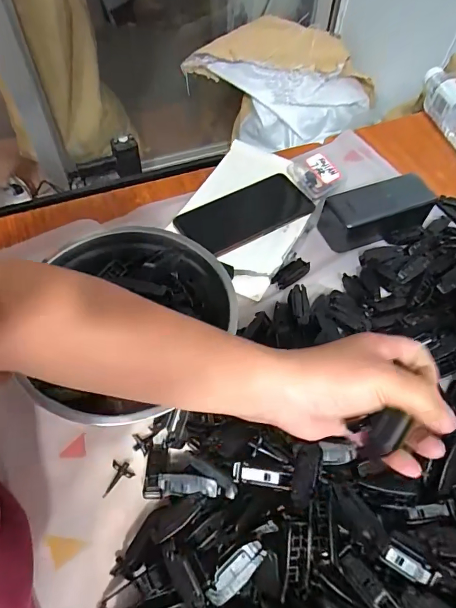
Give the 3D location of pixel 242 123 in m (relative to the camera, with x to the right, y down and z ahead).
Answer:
(0.039, -0.483, 1.099)

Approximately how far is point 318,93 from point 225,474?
3.156 feet

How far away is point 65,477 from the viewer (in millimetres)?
346

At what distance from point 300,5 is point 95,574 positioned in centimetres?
136.4

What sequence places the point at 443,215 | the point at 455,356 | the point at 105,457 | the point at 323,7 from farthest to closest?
the point at 323,7 → the point at 443,215 → the point at 455,356 → the point at 105,457

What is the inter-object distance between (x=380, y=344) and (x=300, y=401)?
0.068 metres

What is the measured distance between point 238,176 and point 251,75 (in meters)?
0.665

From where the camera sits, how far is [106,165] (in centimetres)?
115.4

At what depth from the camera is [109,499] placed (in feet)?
1.115

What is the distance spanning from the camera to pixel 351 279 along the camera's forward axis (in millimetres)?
465

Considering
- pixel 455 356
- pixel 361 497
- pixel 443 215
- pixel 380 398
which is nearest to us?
pixel 380 398

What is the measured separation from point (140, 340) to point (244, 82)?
3.294 ft

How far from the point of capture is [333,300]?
1.450 ft

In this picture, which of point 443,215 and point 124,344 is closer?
point 124,344

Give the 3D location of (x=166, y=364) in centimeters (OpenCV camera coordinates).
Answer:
(-4.0, 3.9, 26.6)

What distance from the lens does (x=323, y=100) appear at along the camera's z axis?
1.017m

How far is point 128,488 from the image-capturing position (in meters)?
0.350

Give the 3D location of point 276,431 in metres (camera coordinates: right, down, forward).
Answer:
(0.041, 0.107, 0.344)

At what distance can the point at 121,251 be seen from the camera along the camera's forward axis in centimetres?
43.6

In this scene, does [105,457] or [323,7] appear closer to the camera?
[105,457]

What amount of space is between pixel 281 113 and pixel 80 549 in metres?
1.026

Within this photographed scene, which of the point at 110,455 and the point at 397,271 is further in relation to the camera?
the point at 397,271

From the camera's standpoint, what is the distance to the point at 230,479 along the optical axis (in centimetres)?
32.5
